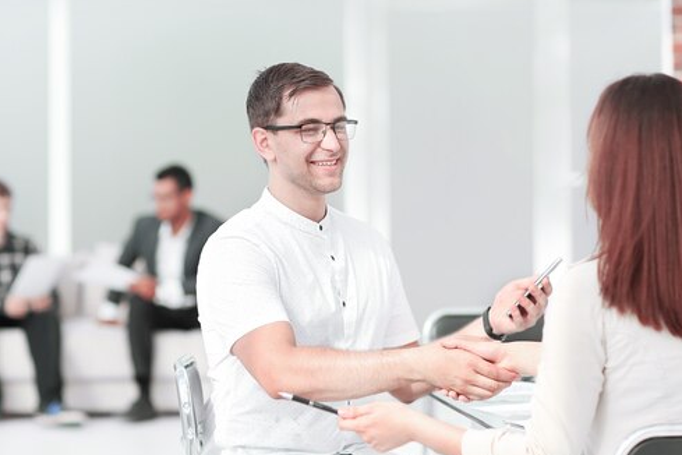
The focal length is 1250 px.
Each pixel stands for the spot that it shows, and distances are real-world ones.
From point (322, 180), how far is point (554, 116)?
5.28 m

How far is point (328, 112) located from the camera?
2.28 metres

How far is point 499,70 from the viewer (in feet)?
24.3

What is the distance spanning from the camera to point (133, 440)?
593 centimetres

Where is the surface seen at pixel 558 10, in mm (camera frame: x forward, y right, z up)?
(7294, 1268, 1264)

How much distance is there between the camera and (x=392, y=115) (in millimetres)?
7335

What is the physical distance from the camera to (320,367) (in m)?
2.01

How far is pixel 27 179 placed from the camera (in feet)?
25.9

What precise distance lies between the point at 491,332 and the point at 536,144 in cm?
525

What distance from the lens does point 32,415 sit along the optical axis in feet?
22.0

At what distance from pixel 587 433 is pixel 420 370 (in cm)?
43

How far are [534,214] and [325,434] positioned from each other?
5.36m

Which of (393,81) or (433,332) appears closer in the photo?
(433,332)

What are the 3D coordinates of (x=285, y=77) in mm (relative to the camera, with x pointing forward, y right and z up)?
(2278, -101, 272)

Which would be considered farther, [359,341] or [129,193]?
[129,193]

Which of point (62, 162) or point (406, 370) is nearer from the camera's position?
point (406, 370)

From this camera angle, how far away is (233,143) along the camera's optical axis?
799cm

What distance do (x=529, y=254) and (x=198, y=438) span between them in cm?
534

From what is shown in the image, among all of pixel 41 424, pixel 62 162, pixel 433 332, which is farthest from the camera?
pixel 62 162

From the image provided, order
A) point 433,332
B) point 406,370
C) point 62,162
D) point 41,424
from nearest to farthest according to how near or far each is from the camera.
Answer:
point 406,370
point 433,332
point 41,424
point 62,162

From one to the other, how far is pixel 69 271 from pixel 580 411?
5804mm

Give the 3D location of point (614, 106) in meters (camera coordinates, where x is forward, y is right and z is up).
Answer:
(1.61, 0.35, 0.16)

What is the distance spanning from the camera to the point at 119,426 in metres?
6.35
